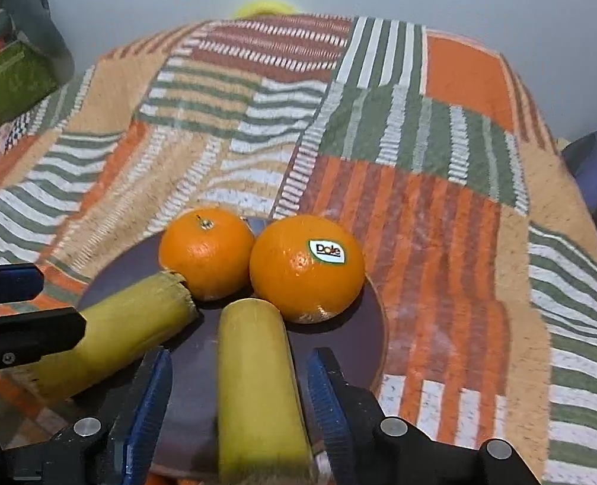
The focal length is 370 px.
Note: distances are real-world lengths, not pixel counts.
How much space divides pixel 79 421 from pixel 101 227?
242mm

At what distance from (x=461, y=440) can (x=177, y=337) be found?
17.7 cm

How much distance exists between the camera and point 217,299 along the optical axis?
23.2 centimetres

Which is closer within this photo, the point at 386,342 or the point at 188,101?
the point at 386,342

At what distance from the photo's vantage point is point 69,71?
125.1cm

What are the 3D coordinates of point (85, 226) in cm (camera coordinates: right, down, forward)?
(-17.5, -1.6, 26.7)

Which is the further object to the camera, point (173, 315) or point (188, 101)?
point (188, 101)

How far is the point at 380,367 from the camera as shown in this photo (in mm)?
181

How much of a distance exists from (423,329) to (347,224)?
0.350 feet

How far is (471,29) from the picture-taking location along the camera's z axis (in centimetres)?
92.7

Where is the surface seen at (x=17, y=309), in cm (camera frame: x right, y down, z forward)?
(-21.1, 4.9, 21.4)

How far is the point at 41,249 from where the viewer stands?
0.901 feet

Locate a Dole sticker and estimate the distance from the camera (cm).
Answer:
(328, 249), 19.5 cm

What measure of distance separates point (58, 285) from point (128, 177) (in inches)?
5.40

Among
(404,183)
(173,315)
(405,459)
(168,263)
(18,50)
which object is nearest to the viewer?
(405,459)

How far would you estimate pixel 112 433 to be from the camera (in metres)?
0.07

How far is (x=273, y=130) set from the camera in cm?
35.3

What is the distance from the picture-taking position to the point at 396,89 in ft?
1.20
